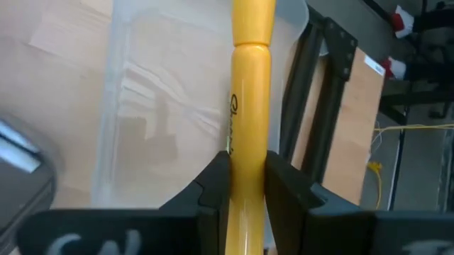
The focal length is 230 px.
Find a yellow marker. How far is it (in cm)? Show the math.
Location: (249, 106)
Edge pixels: (230, 126), (267, 128)
Apparent size = sqrt((267 - 230)^2 + (128 - 126)^2) = 37 px
Physical size ≈ 1.5 cm
Distance = focal length * physical size / apparent size = 230 * 1.5 / 37 = 9.3 cm
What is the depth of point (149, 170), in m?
0.206
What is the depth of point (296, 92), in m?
0.261
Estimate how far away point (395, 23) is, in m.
1.829
